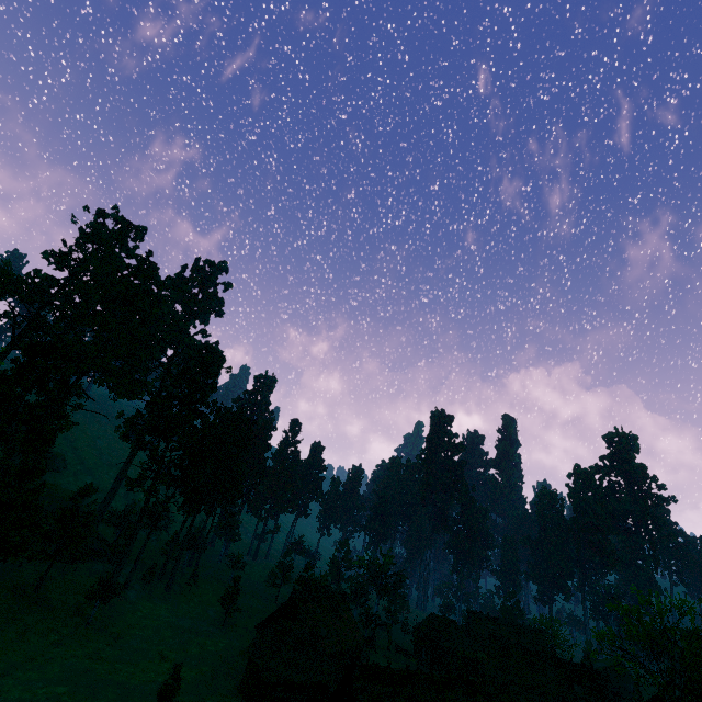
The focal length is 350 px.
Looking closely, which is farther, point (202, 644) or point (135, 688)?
point (202, 644)

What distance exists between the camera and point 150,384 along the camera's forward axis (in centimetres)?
6419

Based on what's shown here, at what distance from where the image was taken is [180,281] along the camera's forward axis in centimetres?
7619

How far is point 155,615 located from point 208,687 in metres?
17.5

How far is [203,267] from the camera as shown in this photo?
7988cm

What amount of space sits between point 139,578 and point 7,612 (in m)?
24.5

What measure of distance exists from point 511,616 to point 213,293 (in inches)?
3711

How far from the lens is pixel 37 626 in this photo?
3412cm

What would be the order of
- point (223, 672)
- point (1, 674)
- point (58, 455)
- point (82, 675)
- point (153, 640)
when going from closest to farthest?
point (1, 674)
point (82, 675)
point (223, 672)
point (153, 640)
point (58, 455)

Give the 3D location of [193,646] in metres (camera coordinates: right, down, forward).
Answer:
(-17.77, 33.37, 39.62)

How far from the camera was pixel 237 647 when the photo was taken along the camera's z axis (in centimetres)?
4256

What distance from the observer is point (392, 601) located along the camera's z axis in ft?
229

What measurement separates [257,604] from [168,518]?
23531mm

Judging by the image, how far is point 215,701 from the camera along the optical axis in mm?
31328

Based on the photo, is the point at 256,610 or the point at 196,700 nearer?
the point at 196,700

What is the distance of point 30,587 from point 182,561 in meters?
33.9

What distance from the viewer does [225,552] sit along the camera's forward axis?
7650 cm

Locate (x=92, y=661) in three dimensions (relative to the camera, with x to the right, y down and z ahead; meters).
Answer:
(-23.92, 28.79, 32.50)

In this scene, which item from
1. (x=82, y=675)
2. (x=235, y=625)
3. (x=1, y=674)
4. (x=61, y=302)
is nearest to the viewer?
(x=1, y=674)

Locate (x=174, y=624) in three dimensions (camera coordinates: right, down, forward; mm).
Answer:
(-22335, 34720, 44531)

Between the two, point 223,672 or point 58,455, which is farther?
point 58,455

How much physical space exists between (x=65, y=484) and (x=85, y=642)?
46725 millimetres

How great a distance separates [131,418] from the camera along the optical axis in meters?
48.7
